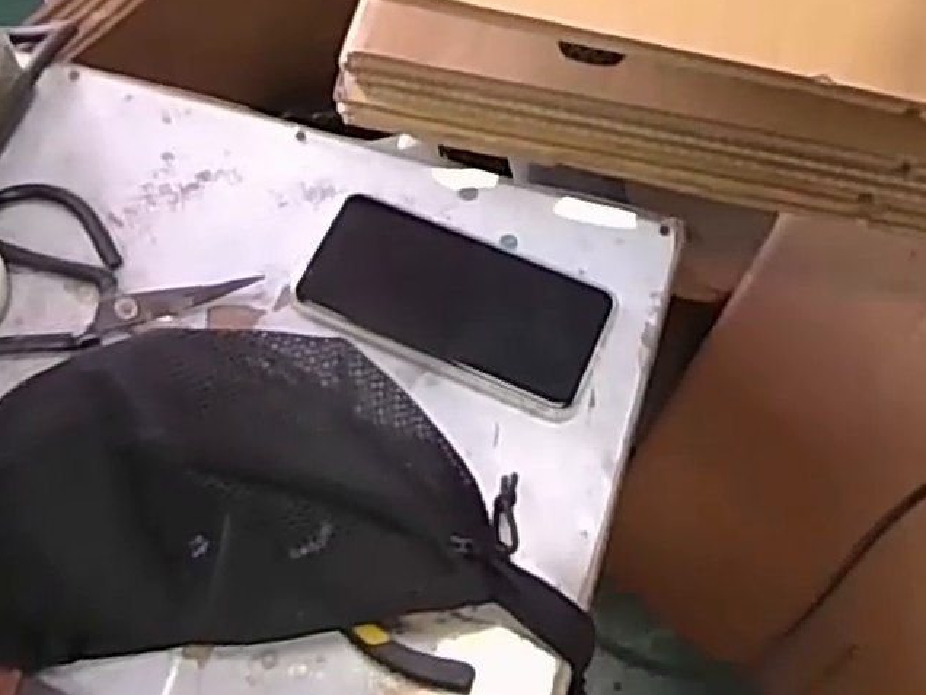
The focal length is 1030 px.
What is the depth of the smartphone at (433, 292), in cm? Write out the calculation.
Opposite edges: (315, 248), (593, 358)
Physical size across the line of sight ≈ 16.1 cm
Size in pixels = sqrt((593 - 315)^2 + (358 - 248)^2) = 299 px
Depth = focal length * physical size / size in pixels = 1030 * 16.1 / 299 = 55.5 cm
